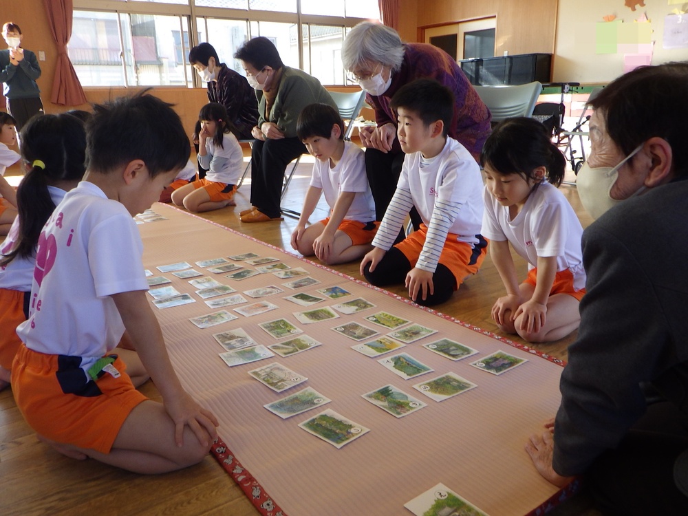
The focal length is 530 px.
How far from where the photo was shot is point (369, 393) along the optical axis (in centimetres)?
139

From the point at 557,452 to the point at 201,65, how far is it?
397 cm

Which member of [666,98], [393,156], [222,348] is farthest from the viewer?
[393,156]

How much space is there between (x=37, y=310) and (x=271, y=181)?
253cm

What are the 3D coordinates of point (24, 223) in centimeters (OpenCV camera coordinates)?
(-78, -8, 129)

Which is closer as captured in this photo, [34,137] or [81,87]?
[34,137]

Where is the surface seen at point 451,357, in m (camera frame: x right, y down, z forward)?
(0.32, 0.30, 1.57)

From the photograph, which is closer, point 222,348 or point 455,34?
point 222,348

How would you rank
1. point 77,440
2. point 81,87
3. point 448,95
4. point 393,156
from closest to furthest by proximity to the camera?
point 77,440 → point 448,95 → point 393,156 → point 81,87

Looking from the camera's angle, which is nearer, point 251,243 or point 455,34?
point 251,243

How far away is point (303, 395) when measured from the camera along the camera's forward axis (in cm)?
139

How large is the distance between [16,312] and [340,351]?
91cm

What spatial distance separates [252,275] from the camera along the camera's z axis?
7.85ft

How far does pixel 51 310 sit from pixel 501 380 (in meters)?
1.11

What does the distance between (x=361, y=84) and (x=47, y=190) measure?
1.57 m

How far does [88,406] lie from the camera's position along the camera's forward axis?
3.54 ft

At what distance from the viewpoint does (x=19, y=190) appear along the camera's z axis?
4.35 feet

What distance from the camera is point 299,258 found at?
8.70 ft

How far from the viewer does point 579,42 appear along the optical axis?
8008 mm

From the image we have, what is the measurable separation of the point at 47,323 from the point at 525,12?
949 cm

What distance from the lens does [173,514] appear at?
1015 mm

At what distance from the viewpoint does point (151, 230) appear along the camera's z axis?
3289 millimetres

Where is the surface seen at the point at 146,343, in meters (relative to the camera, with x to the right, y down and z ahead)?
(-0.39, 0.17, 1.05)
